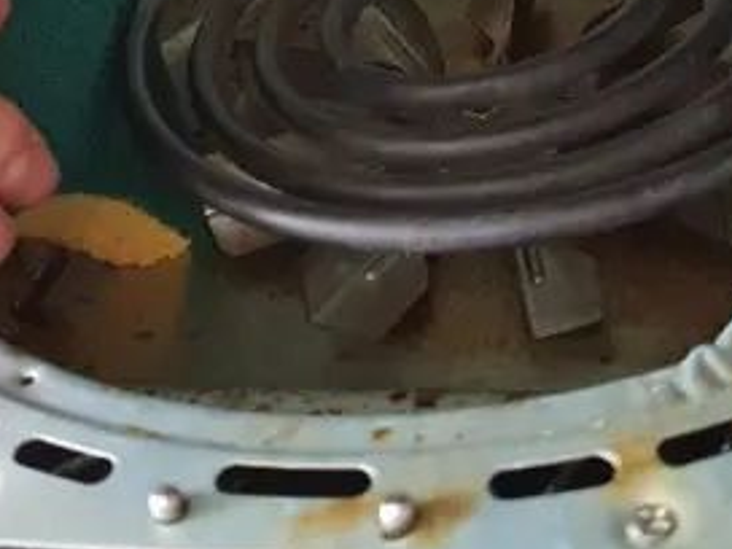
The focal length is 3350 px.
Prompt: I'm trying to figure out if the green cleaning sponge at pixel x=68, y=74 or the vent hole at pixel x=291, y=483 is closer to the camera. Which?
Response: vent hole

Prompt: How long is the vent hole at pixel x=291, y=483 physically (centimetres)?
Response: 2.5

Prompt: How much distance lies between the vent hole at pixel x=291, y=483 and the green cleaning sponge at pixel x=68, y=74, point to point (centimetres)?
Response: 13.5

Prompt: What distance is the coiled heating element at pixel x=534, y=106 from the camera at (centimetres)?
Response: 63.1

